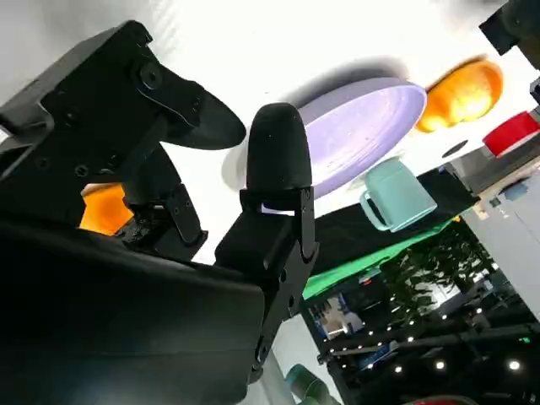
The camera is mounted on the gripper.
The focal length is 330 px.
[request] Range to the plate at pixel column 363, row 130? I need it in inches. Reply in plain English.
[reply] I'd estimate 13.8 inches.
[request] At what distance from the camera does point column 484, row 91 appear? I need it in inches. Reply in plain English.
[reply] It's roughly 12.6 inches from the lens.
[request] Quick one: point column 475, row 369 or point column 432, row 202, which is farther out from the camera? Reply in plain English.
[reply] Point column 475, row 369, by depth.
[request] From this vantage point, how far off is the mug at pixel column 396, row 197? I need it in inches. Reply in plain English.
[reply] Roughly 19.0 inches.
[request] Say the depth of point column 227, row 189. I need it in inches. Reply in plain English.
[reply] Around 12.6 inches.
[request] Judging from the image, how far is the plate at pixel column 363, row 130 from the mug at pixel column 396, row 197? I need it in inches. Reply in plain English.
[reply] Estimated: 6.8 inches.
